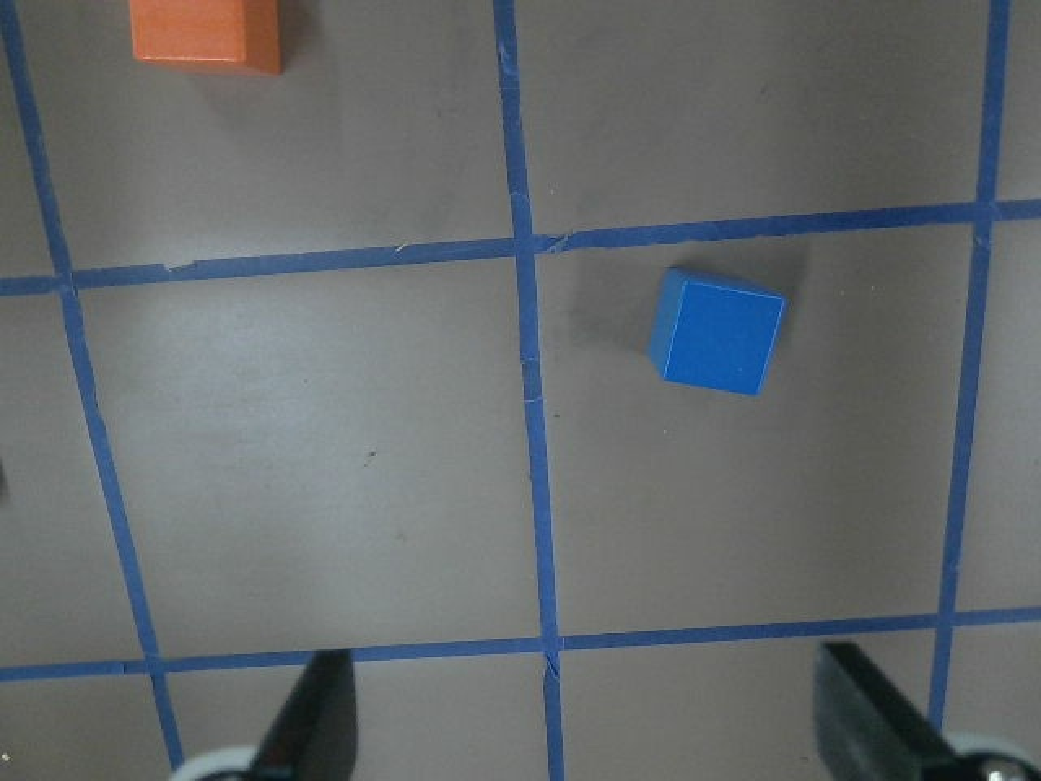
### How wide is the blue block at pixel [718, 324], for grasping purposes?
It's about 5.7 cm across.

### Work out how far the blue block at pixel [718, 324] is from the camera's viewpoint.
It's roughly 35.3 cm from the lens.

